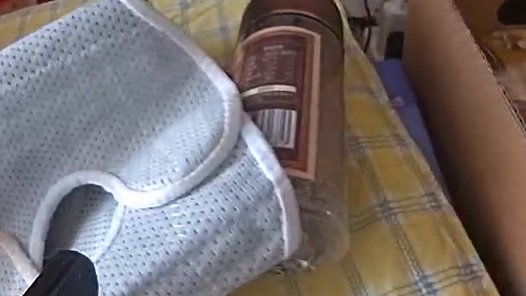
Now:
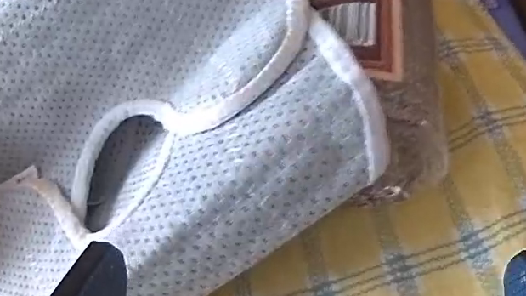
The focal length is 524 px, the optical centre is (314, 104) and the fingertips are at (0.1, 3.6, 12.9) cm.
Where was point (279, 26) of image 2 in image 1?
[217, 126]
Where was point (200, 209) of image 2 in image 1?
[149, 272]
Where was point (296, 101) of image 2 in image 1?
[229, 191]
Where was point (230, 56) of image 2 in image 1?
[175, 145]
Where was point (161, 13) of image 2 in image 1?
[115, 98]
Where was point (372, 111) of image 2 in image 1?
[289, 203]
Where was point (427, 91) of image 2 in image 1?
[335, 186]
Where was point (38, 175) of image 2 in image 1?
out of view
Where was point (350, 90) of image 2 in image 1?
[272, 186]
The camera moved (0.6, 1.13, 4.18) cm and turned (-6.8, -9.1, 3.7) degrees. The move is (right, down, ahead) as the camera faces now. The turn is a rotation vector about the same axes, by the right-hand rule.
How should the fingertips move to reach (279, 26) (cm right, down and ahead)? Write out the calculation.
Same point in image 1: (217, 126)
Lens distortion: small
Without the rotation = (217, 126) rotated by (6.8, 9.1, -3.7) degrees = (301, 67)
Disparity in y = 67 - 26 = 41 px
Pixels from centre = 67 - 104 = -37 px
Depth = (focal length * move down - pixels from centre * move ahead) / disparity = (524 * 1.13 - (-37) * 4.18) / 41 = (592.12 - (-154.66)) / 41 = 746.78 / 41 = 18.2 cm
Right of the camera = (x - centre x) * depth / focal length = (279 - 314) * 18.2 / 524 = -1.2 cm
Down from the camera = (y - centre y) * depth / focal length = (26 - 104) * 18.2 / 524 = -2.7 cm
From the fingertips = (right, down, depth) - fingertips = (-1.2, -2.7, 18.2) - (0.1, 3.6, 12.9) = (-1.3, -6.3, 5.3) cm
If I closed now, would that point be between the fingertips? no
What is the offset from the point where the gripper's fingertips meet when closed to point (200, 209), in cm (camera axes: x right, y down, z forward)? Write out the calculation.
Same point in image 1: (149, 272)
Lens distortion: too large to triangulate
Estimated depth ≈ 15.0 cm
Right of the camera ≈ -3.4 cm
Down from the camera ≈ 3.1 cm
From the fingertips = (right, down, depth) - fingertips = (-3.4, 3.1, 15.0) - (0.1, 3.6, 12.9) = (-3.5, -0.5, 2.1) cm
If I closed now, would that point be between the fingertips? no
